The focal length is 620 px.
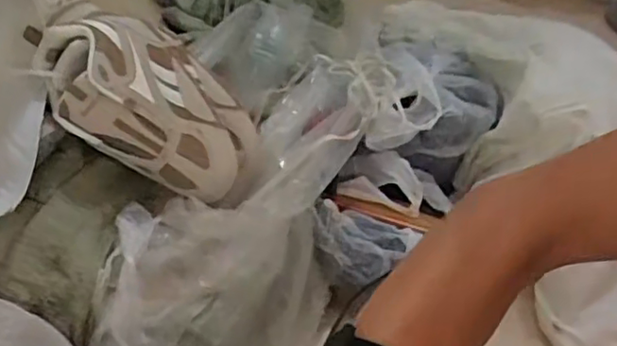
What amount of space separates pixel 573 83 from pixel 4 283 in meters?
0.761

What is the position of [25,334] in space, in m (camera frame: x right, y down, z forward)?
(-0.321, 0.182, 0.685)

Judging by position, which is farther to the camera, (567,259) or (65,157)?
(65,157)

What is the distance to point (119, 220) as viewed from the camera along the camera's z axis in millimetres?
722

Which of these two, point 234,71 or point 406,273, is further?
point 234,71

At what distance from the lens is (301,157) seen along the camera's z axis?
30.49 inches

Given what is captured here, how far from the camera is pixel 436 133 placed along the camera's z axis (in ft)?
2.935

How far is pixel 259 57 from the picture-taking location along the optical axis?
98.2 cm

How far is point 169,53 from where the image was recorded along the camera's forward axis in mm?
730

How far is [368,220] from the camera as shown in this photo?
838mm

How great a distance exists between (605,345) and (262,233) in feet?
1.593

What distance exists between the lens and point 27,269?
689mm

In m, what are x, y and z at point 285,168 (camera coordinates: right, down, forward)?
(-0.029, -0.005, 0.776)

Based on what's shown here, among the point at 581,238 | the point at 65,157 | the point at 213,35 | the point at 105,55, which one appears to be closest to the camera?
the point at 581,238

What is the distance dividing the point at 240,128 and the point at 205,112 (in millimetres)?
67

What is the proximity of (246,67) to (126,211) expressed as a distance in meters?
0.351

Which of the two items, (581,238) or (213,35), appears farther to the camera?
(213,35)

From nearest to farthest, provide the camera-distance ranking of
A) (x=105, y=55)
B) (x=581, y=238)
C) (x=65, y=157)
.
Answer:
(x=581, y=238) → (x=105, y=55) → (x=65, y=157)

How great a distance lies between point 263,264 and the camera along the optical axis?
735mm

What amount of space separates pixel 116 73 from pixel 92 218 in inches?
6.91

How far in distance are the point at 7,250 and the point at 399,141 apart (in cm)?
52.3

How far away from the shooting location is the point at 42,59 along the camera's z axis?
0.690 metres

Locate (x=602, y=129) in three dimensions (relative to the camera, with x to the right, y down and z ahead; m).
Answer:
(0.366, -0.055, 0.789)
